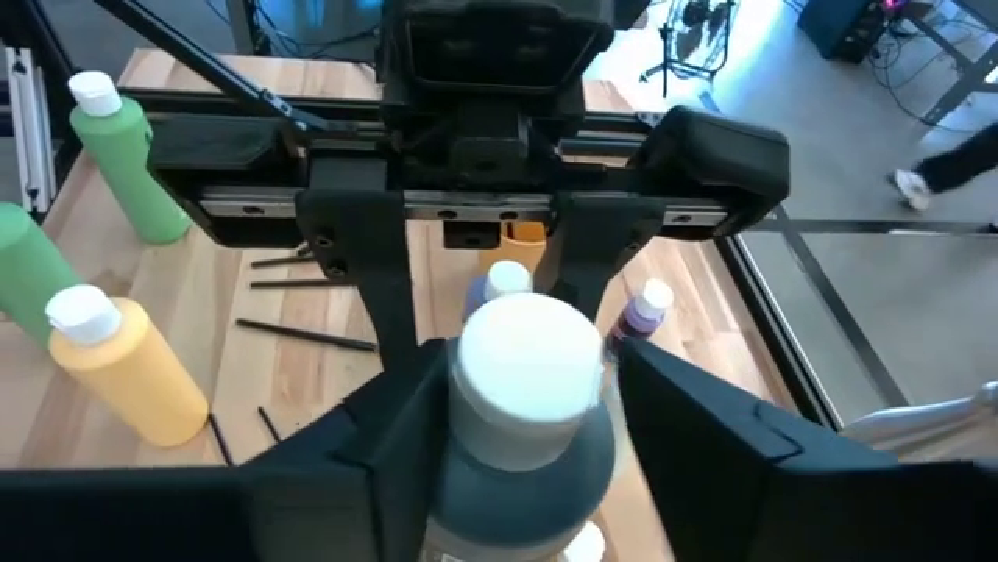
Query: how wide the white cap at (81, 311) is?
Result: 34 millimeters.
